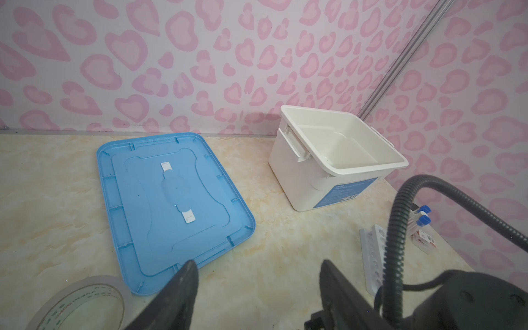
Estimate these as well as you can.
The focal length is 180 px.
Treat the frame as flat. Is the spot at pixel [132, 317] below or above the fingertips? below
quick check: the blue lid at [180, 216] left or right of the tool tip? left
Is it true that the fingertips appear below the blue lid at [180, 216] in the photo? yes
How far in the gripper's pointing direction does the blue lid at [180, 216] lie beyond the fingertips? 0.231 metres
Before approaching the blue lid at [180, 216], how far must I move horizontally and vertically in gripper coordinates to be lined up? 0.151 metres to the left / 0.166 metres down
